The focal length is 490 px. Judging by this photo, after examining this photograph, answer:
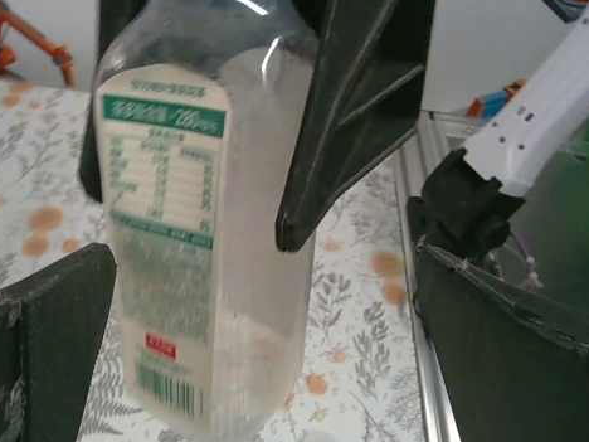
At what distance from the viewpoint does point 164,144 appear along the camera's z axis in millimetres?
125

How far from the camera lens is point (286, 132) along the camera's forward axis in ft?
0.42

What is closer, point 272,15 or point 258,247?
point 272,15

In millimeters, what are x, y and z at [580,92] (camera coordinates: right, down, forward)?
(239, -108, 421)

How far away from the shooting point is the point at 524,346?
0.304 ft

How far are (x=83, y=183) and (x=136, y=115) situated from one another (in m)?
0.04

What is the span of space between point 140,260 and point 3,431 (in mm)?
66

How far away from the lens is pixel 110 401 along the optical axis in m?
0.44

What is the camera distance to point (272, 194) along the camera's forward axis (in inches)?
5.32

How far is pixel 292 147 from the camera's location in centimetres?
13.1

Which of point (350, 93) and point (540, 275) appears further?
point (540, 275)

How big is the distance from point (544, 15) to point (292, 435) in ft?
2.08

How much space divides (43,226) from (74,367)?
500mm

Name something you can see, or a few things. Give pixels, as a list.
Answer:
- clear bottle (201, 267)

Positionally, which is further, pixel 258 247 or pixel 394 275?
pixel 394 275

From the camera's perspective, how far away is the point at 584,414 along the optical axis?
0.252ft

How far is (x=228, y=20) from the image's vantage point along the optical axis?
4.65 inches

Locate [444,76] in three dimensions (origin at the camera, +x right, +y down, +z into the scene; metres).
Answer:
(0.232, -0.224, 0.766)
